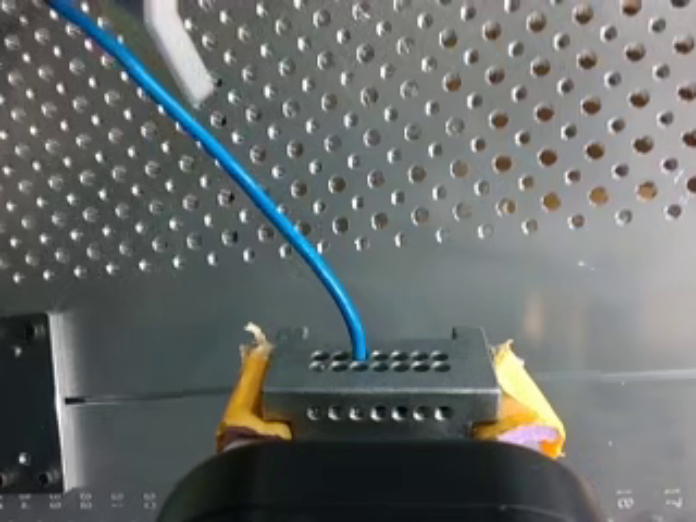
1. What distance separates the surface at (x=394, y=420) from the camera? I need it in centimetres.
Roughly 10.7 centimetres from the viewpoint.
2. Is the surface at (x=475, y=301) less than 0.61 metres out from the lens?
yep
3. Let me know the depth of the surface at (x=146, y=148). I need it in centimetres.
Approximately 35.2 centimetres.
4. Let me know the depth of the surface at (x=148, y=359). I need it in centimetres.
I'd say 35.3 centimetres.
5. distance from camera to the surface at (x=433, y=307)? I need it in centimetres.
It's roughly 31.1 centimetres from the lens.
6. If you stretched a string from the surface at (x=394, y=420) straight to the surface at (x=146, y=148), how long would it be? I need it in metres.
Approximately 0.283 metres.
